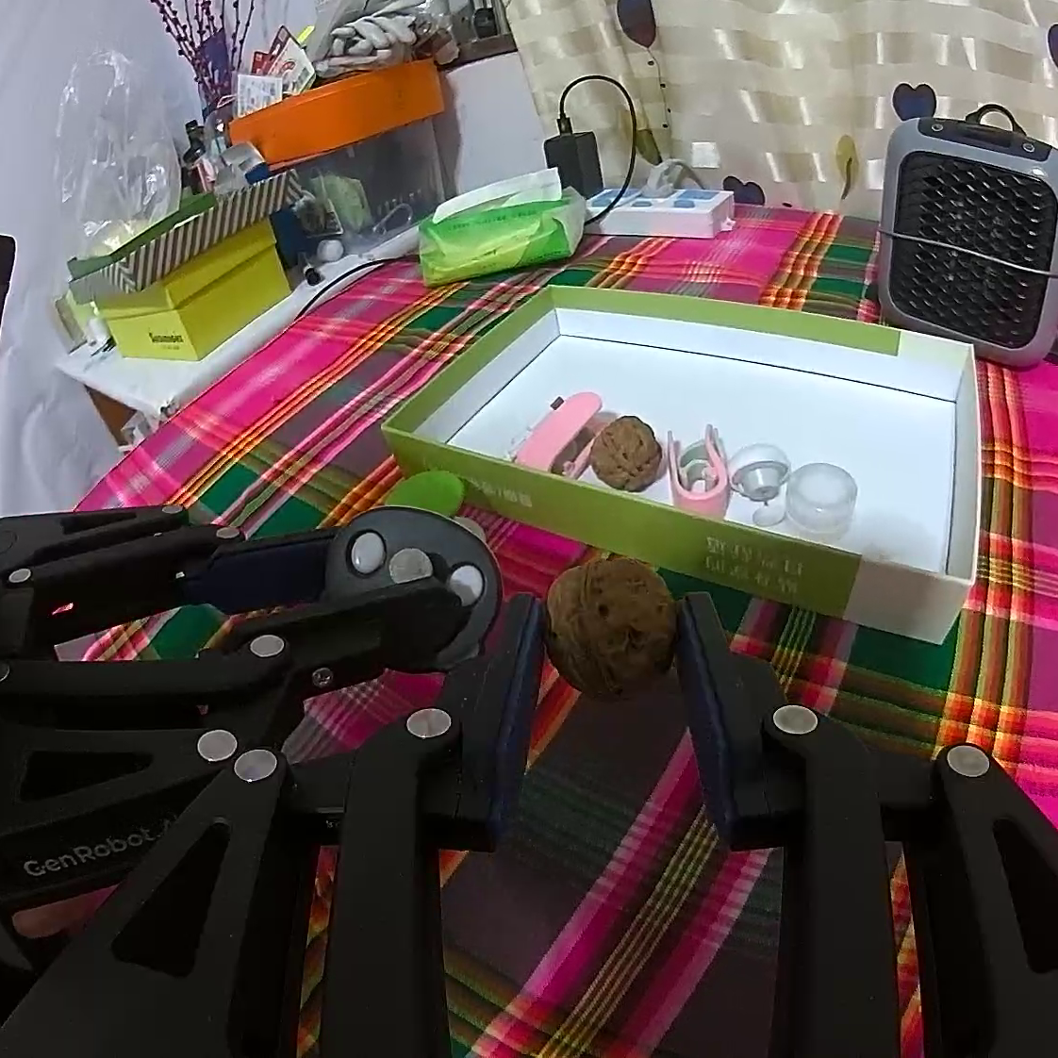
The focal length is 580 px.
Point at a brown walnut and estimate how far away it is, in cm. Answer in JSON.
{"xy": [609, 623], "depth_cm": 10.8}
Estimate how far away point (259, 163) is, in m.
0.557
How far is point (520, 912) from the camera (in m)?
0.124
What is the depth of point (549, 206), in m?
0.450
